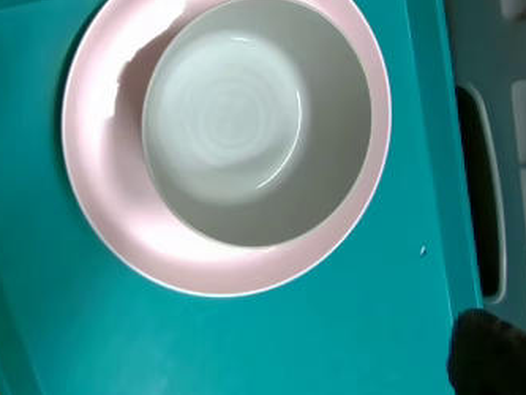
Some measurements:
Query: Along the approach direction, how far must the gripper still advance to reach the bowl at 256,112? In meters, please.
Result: 0.202 meters
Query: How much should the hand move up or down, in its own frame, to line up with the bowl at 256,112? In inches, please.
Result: 1.6 inches down
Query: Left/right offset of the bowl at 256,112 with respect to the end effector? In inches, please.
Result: 1.1 inches to the right
